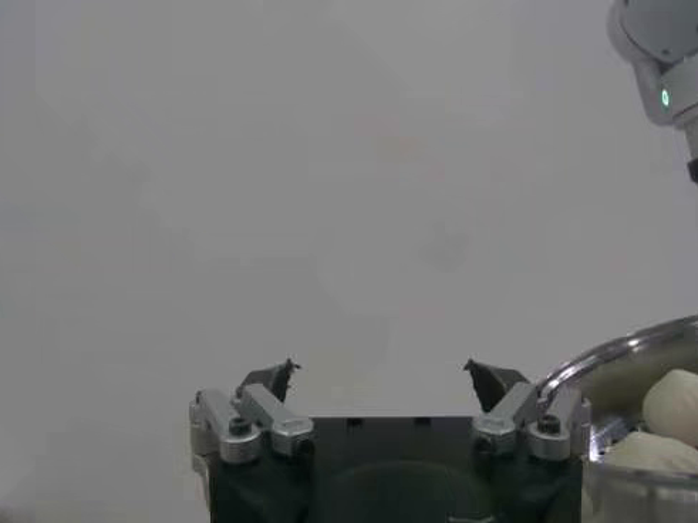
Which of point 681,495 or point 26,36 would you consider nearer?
point 681,495

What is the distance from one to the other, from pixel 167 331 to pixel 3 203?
0.261 metres

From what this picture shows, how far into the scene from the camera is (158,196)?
607 millimetres

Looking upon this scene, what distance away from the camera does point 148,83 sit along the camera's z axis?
1.978 feet

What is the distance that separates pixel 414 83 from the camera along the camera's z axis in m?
0.624

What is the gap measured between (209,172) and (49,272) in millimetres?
241

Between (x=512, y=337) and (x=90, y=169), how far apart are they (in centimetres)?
60.1

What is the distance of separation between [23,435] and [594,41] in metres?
0.925

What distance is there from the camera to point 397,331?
0.632m

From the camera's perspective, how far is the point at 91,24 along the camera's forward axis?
1.958 feet

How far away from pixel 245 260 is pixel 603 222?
1.619 ft

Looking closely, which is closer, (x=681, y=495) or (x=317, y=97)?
(x=681, y=495)

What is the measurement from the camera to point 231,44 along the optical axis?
0.609 meters

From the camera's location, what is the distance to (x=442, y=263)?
632mm

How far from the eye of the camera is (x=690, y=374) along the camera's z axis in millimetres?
398

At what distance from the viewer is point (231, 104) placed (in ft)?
2.002

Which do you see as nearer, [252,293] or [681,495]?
[681,495]

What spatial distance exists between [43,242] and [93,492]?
332mm

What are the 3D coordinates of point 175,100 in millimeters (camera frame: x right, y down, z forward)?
(-224, -208, 606)

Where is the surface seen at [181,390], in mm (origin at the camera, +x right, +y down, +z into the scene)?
(-221, 169, 616)

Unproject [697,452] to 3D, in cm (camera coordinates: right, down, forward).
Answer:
(24.2, 13.3, 31.7)
